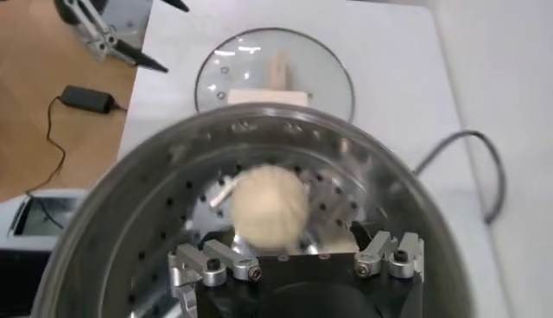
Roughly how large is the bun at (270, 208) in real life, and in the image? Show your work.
Physical size ≈ 7.4 cm
Edge pixels: (270, 165), (270, 248)
Apparent size = 248 - 165 = 83 px
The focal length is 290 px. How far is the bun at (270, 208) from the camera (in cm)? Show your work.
Distance = focal length · physical size / apparent size = 290 · 7.4 / 83 = 25.9 cm
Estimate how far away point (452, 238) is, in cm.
21.0
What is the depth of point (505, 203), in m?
0.417
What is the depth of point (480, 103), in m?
0.466
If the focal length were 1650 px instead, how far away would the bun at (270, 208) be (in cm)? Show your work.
Distance = focal length · physical size / apparent size = 1650 · 7.4 / 83 = 147.1 cm
